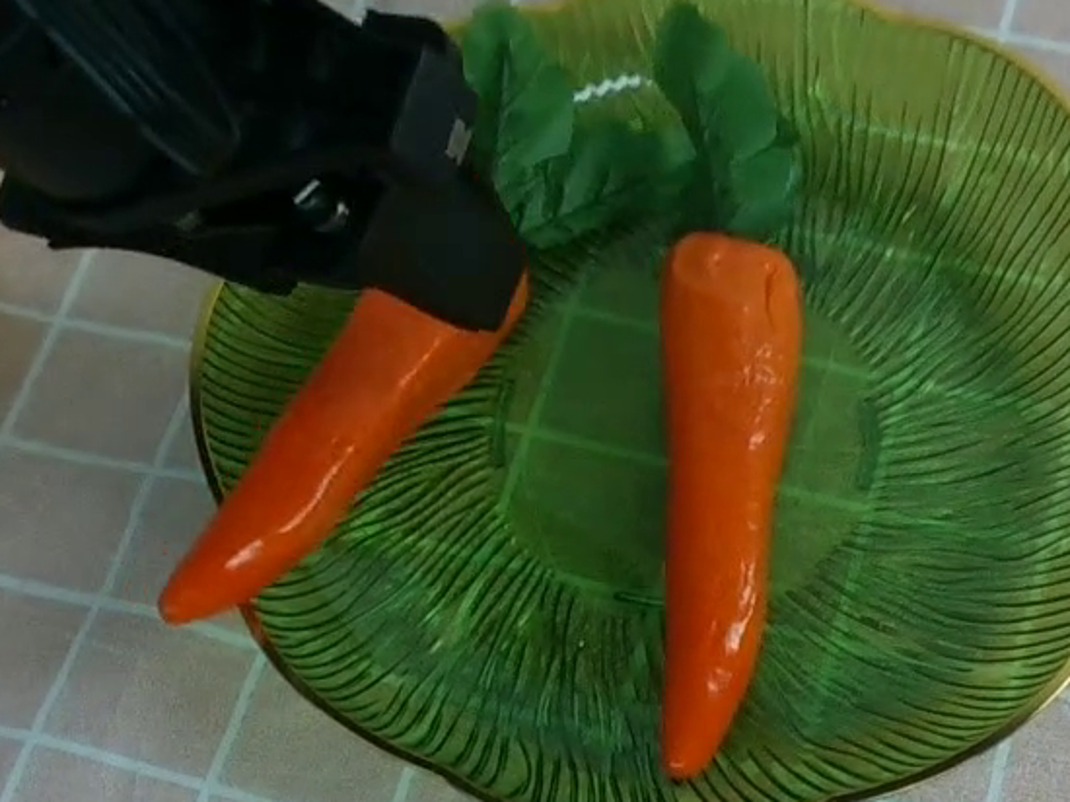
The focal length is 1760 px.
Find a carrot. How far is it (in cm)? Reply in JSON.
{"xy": [403, 361], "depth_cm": 42.2}
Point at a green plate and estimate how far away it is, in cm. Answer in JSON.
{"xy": [1000, 374], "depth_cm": 47.8}
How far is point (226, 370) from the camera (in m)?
0.458
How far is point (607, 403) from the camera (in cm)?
48.8
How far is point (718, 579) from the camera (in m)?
0.438
